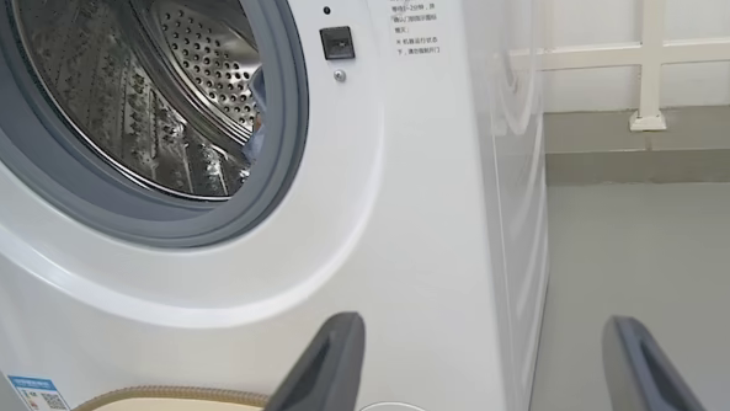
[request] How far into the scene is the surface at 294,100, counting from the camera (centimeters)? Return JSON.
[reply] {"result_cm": 44.9}
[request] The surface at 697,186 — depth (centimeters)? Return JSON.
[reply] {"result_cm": 109.6}
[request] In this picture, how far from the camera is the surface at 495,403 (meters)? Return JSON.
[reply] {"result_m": 0.512}
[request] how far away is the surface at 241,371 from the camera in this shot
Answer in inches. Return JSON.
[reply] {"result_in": 23.3}
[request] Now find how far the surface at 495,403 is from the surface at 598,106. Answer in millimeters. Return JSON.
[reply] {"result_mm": 809}
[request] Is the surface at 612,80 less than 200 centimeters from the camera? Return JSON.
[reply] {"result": true}
